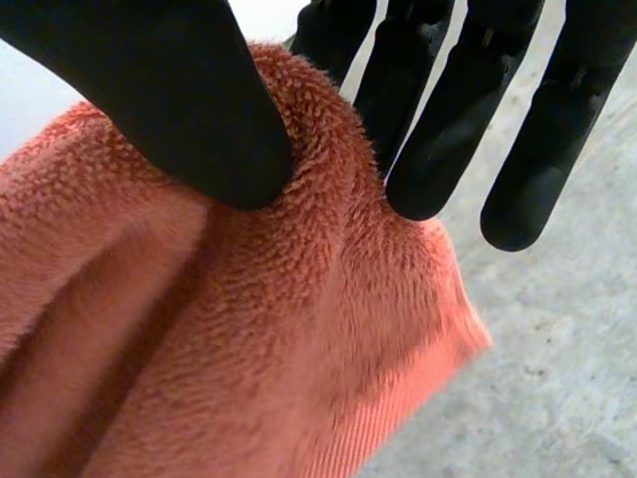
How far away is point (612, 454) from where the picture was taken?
600 mm

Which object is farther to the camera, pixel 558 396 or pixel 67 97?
pixel 67 97

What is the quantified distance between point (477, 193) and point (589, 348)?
27.1cm

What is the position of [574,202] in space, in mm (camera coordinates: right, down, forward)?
(368, -52, 733)

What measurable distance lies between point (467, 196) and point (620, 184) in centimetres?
21.4

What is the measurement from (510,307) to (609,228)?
0.18 meters

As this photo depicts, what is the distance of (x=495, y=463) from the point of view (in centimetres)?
63.9

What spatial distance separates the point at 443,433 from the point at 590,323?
0.24 meters

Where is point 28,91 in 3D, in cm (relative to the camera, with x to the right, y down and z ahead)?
(-47.6, -24.3, 89.0)

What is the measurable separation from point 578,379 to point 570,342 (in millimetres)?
48

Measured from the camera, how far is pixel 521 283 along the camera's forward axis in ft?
2.34

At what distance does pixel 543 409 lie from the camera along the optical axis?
0.64 metres

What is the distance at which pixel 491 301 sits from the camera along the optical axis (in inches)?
28.27

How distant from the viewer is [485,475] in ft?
2.09

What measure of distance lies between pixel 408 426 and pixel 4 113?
2.646 feet

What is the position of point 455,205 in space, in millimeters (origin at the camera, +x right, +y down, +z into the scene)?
(209, -51, 793)

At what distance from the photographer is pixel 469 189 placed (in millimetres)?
795

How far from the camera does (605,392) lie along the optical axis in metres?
0.63

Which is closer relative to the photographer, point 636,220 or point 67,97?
point 636,220

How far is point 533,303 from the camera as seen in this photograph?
2.290ft
